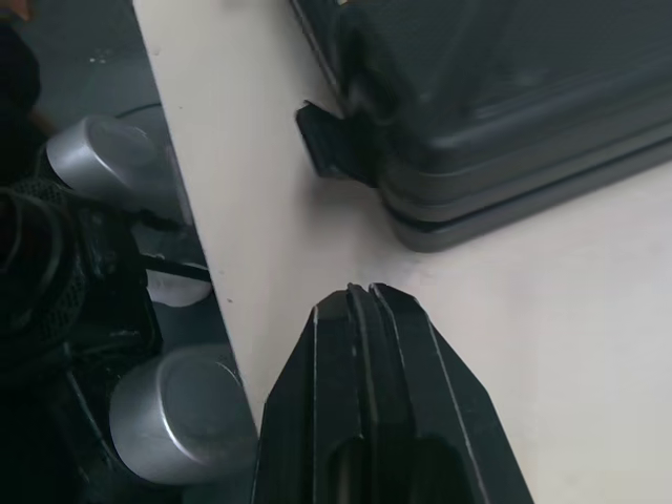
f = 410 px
The spot at pixel <275, 412> sits 6 centimetres from the camera.
In this photo, of the spot at pixel <415, 57> and the spot at pixel <390, 238>, the more distant one is the spot at pixel <390, 238>.
When the spot at pixel <575, 123> and the spot at pixel <247, 265> are compared by distance to the camera, the closer is the spot at pixel <575, 123>.
The spot at pixel <473, 416> has a depth from the camera of 6 centimetres.
In this image, the depth of the spot at pixel <77, 398> is roughly 27 centimetres.
